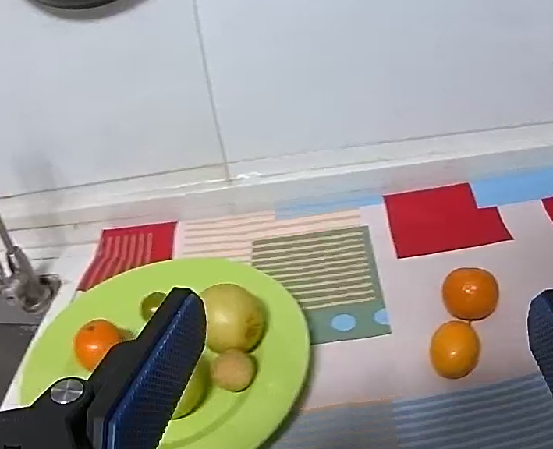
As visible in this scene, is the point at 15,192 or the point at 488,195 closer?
the point at 488,195

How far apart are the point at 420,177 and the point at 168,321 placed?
0.38m

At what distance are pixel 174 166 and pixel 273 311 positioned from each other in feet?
0.66

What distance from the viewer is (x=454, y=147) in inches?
17.23

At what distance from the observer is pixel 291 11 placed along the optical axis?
0.38 m

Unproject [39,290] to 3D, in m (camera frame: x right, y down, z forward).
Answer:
(-0.246, 0.072, 0.448)

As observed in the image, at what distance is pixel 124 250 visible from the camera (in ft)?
1.49

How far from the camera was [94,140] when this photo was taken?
459 mm

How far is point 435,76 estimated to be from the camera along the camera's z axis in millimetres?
406

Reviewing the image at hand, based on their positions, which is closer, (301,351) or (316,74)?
(301,351)

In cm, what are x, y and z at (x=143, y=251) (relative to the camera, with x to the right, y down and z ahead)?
(-12.8, 2.8, 45.0)

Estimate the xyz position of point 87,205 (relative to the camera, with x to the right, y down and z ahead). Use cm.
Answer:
(-20.3, -1.6, 48.5)

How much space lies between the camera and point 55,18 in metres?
0.39

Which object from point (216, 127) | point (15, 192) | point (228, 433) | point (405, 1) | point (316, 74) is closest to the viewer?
point (228, 433)

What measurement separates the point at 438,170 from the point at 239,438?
0.31m

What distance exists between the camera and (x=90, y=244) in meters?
0.49

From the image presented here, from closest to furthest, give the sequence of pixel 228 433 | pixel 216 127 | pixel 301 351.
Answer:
pixel 228 433 → pixel 301 351 → pixel 216 127

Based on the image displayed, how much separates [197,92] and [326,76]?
0.12 meters

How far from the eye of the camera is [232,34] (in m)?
0.40

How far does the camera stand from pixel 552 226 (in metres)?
0.38

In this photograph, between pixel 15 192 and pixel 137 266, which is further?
pixel 15 192

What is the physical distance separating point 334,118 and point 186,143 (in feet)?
0.47

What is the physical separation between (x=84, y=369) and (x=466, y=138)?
39.7cm
